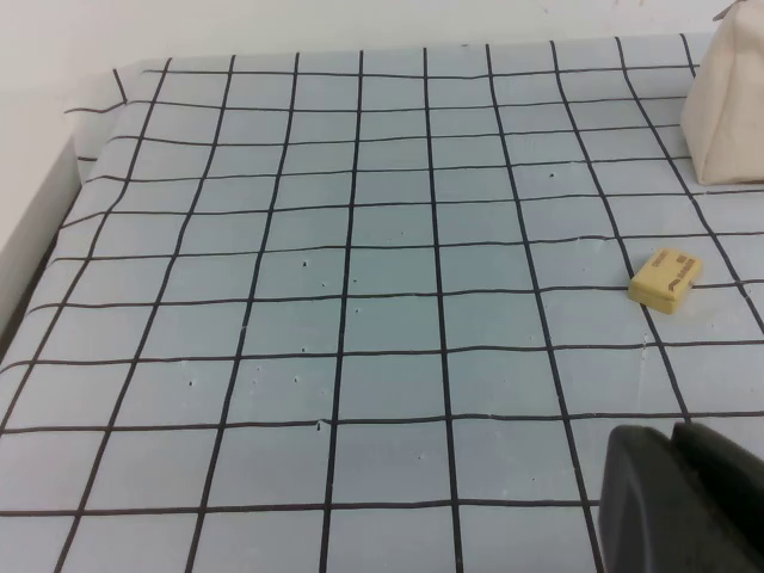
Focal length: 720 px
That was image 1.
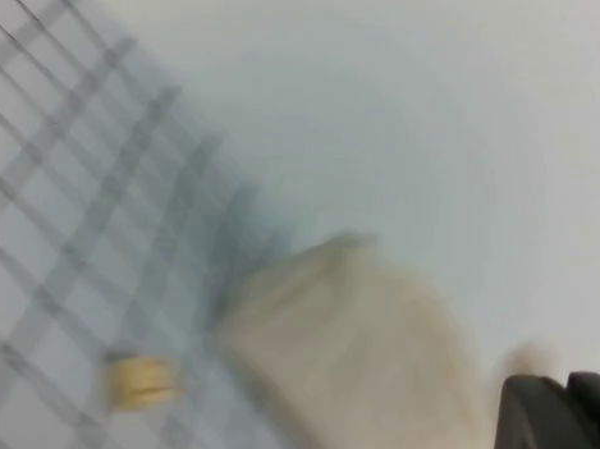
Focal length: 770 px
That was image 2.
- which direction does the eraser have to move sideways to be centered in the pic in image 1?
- left
